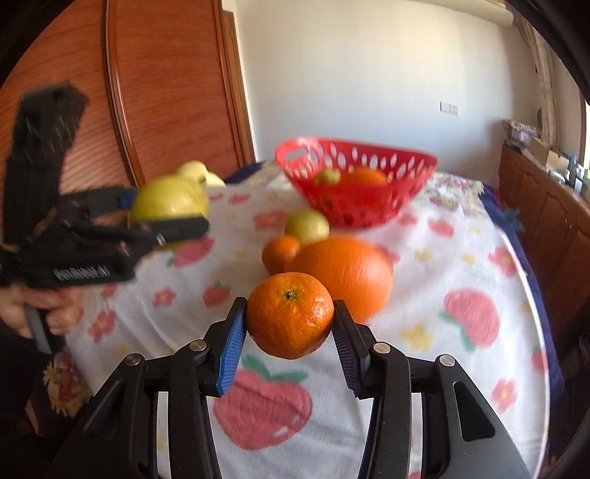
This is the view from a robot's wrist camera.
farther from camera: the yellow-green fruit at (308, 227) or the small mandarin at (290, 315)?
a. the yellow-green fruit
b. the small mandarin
a

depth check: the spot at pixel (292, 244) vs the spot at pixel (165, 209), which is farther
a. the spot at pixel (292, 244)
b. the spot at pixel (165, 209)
a

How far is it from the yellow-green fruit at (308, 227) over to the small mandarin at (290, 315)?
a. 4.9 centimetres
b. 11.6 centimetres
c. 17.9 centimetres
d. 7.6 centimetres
c

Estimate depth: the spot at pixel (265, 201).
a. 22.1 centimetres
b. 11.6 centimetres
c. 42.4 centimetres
c

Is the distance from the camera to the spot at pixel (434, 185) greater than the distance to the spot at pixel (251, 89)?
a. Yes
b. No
b

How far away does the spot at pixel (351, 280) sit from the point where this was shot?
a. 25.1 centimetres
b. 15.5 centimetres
b

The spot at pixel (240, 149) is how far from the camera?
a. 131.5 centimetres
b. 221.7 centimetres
a

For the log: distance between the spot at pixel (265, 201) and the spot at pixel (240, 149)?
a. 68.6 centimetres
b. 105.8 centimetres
b

